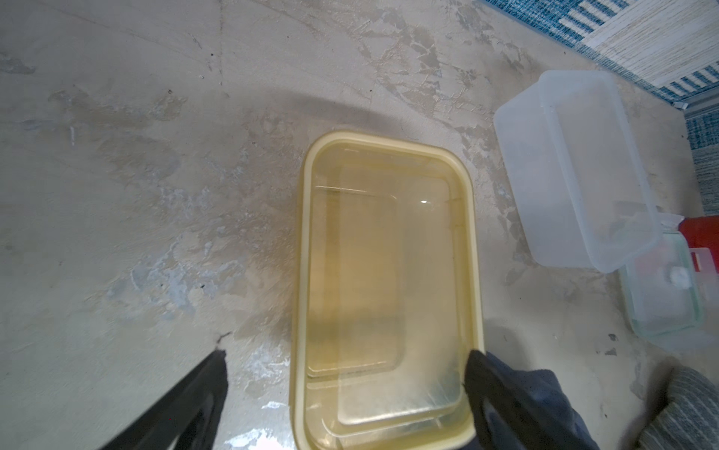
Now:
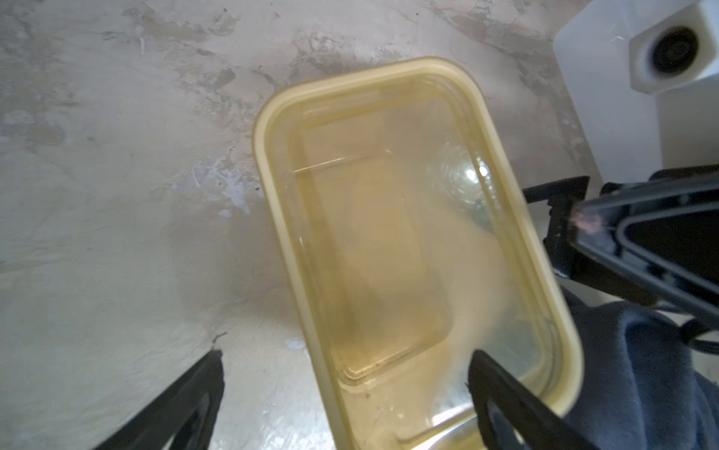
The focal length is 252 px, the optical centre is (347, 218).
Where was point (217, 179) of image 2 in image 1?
[159, 280]
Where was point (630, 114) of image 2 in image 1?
[550, 196]
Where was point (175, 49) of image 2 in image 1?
[112, 138]
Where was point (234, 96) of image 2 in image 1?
[178, 188]
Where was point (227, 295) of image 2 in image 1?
hidden
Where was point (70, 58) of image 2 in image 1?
out of view
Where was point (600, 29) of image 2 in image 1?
[530, 117]
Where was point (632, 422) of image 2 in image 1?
out of view
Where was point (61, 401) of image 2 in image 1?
out of view
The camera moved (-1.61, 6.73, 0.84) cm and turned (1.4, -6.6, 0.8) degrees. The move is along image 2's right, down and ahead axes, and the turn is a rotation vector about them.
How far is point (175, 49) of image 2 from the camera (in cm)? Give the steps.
Match in image 1: (112, 138)
Lens distortion: small, but non-square pixels can throw off triangulation
Depth ≈ 17.6 cm
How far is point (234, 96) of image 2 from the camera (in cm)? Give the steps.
Match in image 1: (178, 188)
Lens distortion: small, but non-square pixels can throw off triangulation
Depth ≈ 17.9 cm
